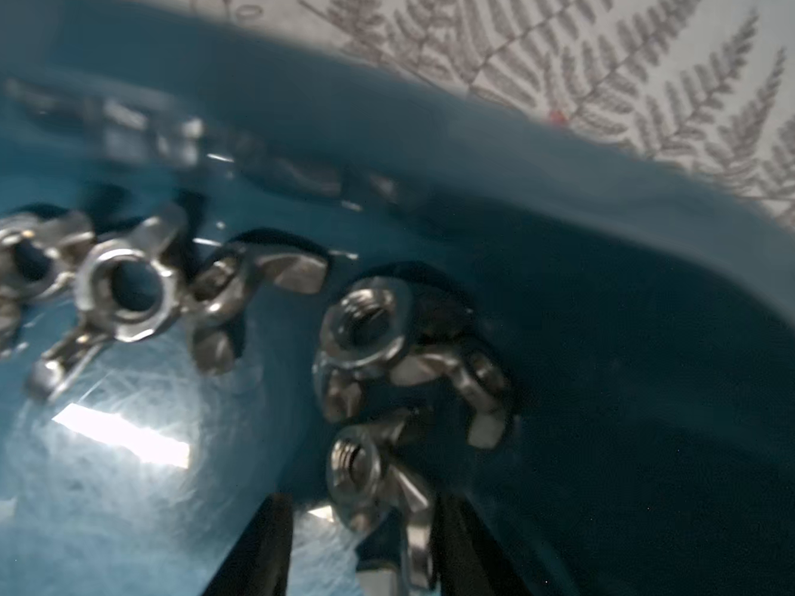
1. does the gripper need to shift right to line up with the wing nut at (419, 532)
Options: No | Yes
Yes
